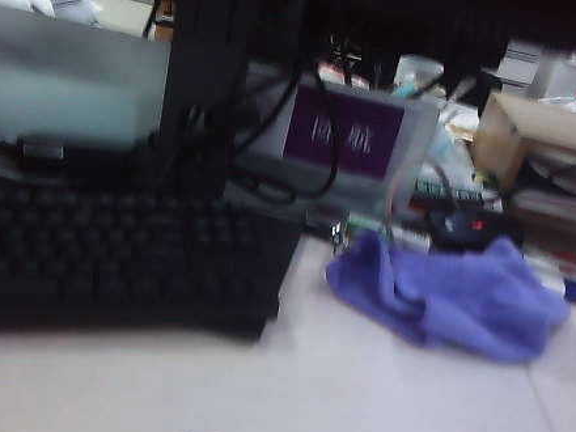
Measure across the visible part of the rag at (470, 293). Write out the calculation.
Actual span: about 22.7 cm
Edges: (329, 264), (568, 314)
Span in the image = sqrt((568 - 329)^2 + (314 - 264)^2) = 244 px
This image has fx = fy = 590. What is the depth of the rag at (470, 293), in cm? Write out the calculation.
Depth = focal length * actual span / span in the image = 590 * 22.7 / 244 = 54.9 cm
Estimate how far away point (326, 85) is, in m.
0.59
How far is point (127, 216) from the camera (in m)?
0.51
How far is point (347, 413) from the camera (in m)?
0.43
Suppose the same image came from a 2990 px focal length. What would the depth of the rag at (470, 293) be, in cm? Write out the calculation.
Depth = focal length * actual span / span in the image = 2990 * 22.7 / 244 = 278.2 cm
